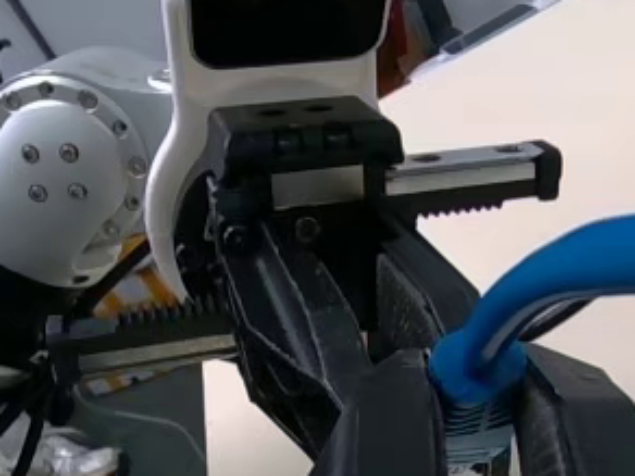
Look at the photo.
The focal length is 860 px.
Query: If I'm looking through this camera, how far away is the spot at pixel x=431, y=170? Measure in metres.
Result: 0.174m
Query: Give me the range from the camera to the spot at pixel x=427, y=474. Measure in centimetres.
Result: 6.9cm
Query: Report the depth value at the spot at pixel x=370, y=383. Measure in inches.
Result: 3.2in
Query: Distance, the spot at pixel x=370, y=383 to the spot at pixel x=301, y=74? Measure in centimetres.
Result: 10.5cm
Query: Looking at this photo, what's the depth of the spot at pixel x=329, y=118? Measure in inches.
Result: 6.6in
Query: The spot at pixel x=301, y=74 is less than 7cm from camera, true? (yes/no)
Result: no
